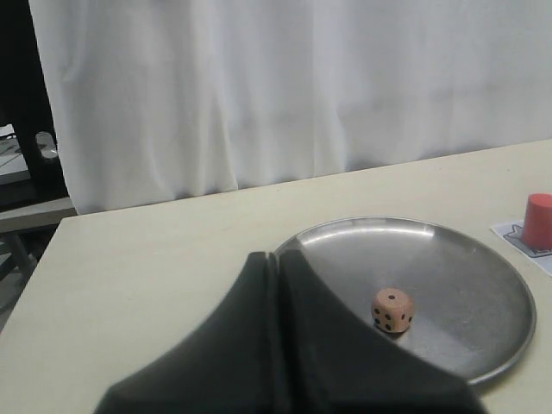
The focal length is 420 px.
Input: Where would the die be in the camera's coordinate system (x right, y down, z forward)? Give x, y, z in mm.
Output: (101, 105, 363)
